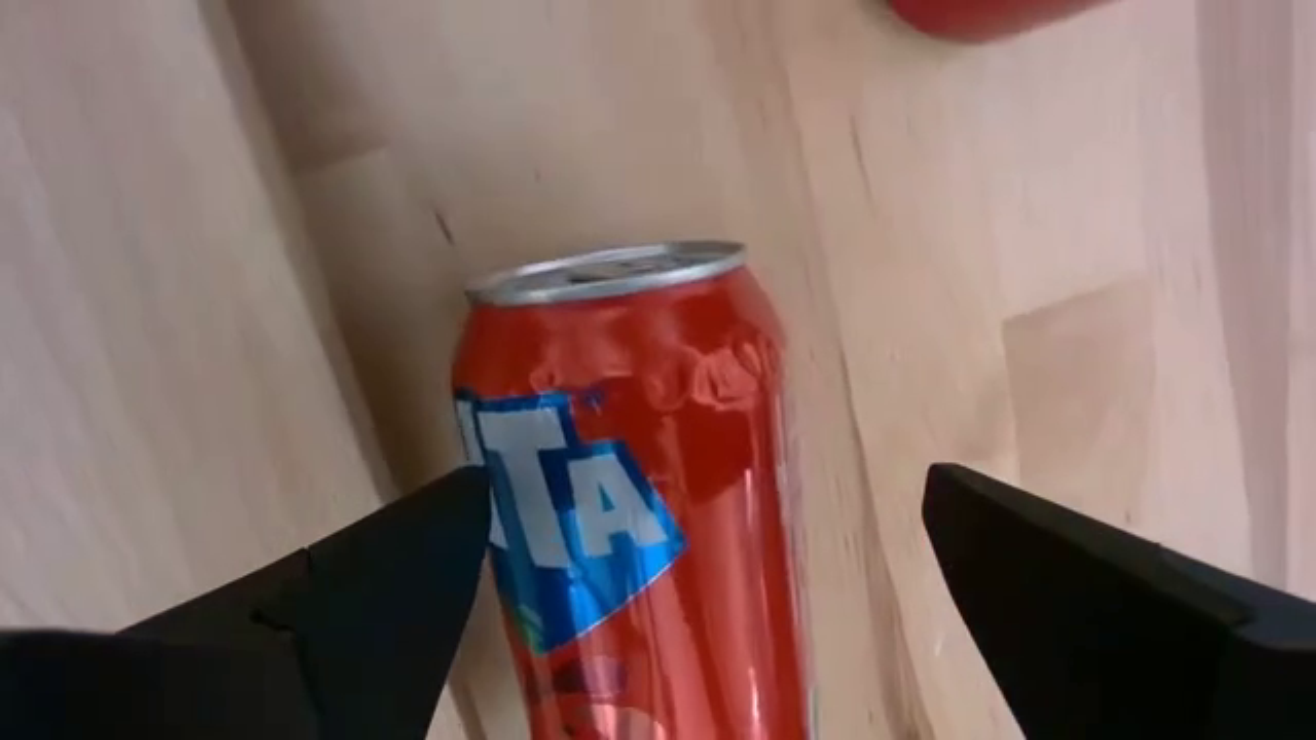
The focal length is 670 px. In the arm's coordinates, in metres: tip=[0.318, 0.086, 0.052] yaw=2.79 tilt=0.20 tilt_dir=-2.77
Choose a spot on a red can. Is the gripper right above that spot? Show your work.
Red can: pixel (619, 368)
Going straight down, the gripper lands at: (717, 489)
Error right in the image ≈ -0.016 m
Error up in the image ≈ 0.021 m
Image right, in the arm's axes = (cos(yaw), sin(yaw)) = (cos(2.79), sin(2.79)) = (-0.939, 0.344)
Image up, in the arm's axes = (-sin(yaw), cos(yaw)) = (-0.344, -0.939)
Move = error right × image right + error up × image up = -0.016 × (-0.939, 0.344) + 0.021 × (-0.344, -0.939) = (0.008, -0.025) m
Target = tip + move = (0.318, 0.086) + (0.008, -0.025) = (0.326, 0.061) m
Length of the move = √(0.008² + (-0.025)²) = 0.026 m
Lined up (within 0.02 m)? 0.026 ≥ 0.02, so no
